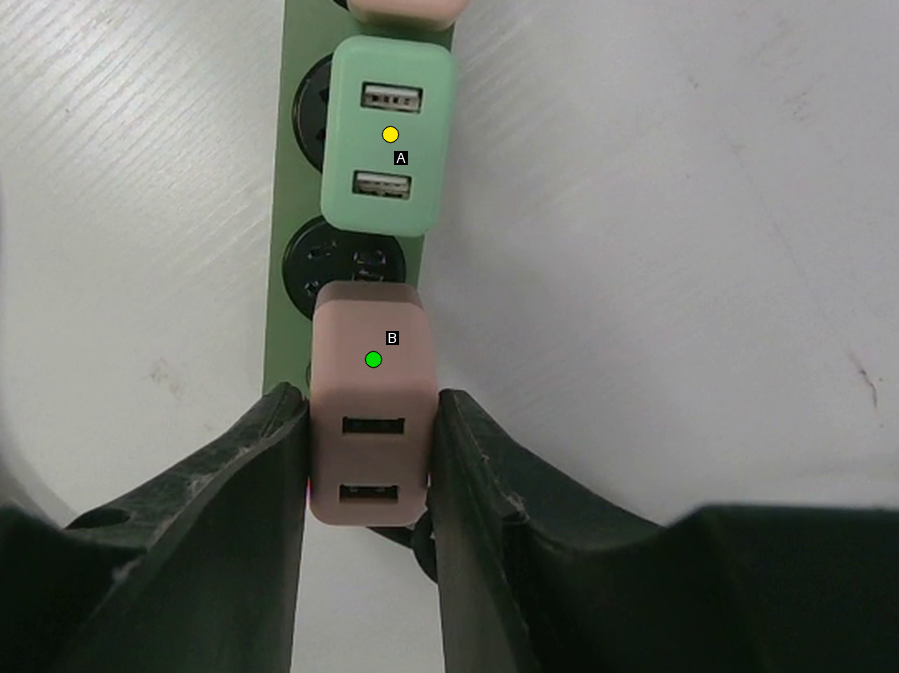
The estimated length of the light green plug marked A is 1.5 inches.
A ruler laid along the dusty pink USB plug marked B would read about 2.1 inches.
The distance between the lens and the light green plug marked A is 5.2 inches.
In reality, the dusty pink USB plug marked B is 1.0 inches wide.
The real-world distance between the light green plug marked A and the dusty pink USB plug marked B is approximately 1.8 inches.
